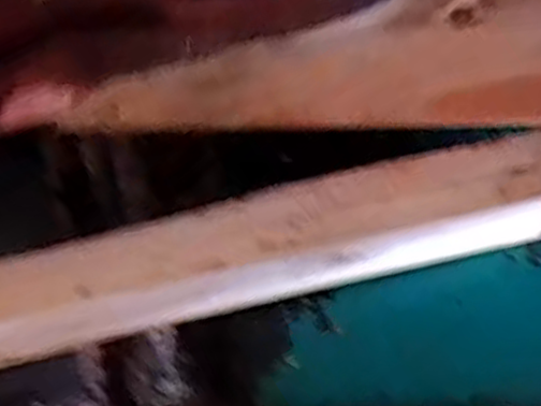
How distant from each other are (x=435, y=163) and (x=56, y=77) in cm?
22.6

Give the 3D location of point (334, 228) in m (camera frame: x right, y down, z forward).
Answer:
(0.033, 0.013, 0.413)

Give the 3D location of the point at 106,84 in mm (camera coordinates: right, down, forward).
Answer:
(-92, -67, 478)

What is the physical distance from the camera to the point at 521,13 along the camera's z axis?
0.412m

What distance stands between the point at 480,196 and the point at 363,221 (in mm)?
63

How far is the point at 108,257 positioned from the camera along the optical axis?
0.408 meters

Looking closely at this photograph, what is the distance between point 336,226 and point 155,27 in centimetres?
15.7

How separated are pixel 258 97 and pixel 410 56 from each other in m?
0.087

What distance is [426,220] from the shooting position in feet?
1.365

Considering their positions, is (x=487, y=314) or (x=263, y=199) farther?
(x=487, y=314)

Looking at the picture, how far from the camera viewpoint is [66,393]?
1.545ft

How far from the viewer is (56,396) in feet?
1.540

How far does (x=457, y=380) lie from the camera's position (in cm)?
46.0

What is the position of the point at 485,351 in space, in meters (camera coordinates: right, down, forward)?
(0.127, 0.088, 0.462)

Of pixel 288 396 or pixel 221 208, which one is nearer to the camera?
pixel 221 208

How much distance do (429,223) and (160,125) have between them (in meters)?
0.165

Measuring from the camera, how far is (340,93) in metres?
0.440

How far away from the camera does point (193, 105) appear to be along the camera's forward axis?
46.5 cm

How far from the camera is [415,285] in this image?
18.97 inches

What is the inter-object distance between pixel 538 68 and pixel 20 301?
0.284 m

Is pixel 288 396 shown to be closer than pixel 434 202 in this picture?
No
